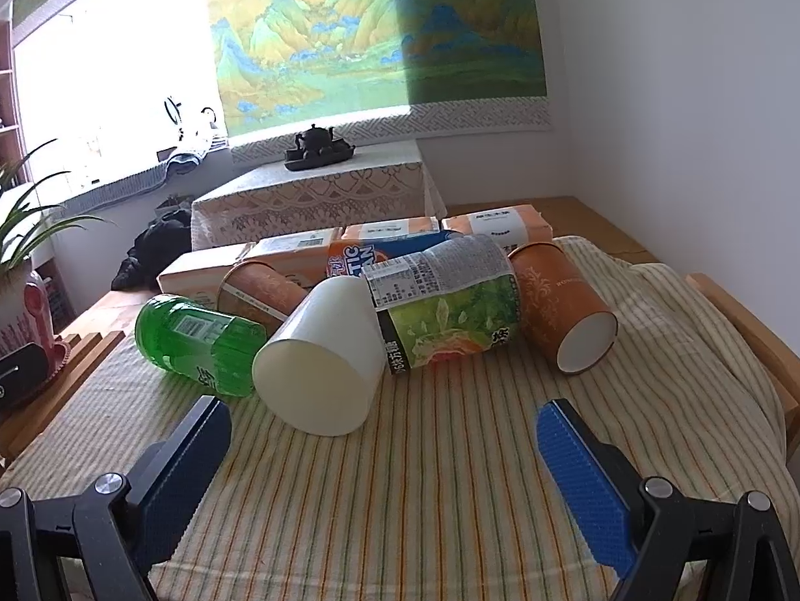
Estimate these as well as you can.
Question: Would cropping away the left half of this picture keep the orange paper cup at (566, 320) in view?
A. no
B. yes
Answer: B

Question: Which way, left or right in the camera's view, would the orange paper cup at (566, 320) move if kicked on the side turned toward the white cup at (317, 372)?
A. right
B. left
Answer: A

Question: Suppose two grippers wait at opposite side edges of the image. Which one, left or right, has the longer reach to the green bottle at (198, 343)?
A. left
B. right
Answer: B

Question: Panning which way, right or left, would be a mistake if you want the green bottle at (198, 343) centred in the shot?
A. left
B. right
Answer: B

